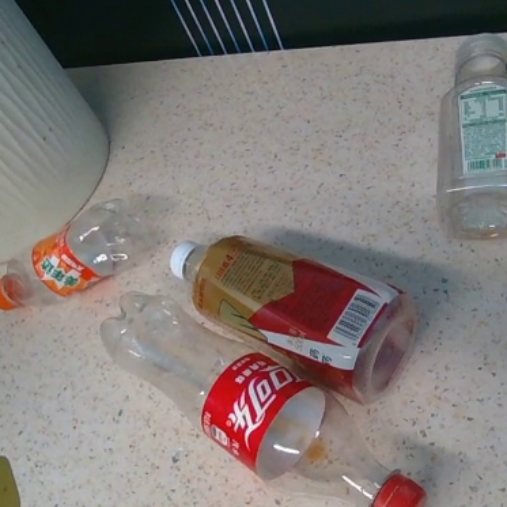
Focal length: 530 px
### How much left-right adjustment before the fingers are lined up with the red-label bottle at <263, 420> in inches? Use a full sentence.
The lateral move that lines the hand up with the red-label bottle at <263, 420> is 0.2 in to the left.

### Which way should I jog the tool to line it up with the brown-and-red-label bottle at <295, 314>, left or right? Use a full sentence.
The side of the gripper that the brown-and-red-label bottle at <295, 314> is on is the right.

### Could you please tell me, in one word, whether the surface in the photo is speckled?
Yes

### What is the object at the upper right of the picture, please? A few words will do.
A clear plastic bottle

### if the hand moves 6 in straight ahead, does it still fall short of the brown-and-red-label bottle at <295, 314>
Yes.

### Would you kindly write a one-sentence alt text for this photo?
Four plastic bottles are scattered on a pale speckled surface beside a ribbed white object.

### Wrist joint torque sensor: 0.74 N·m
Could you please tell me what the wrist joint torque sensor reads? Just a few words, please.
0.74 N·m

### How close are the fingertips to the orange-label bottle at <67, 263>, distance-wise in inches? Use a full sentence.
The gap between the jaw tips and the orange-label bottle at <67, 263> is about 15.3 in.

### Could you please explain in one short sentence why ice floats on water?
Ice floats because it is less dense than liquid water.

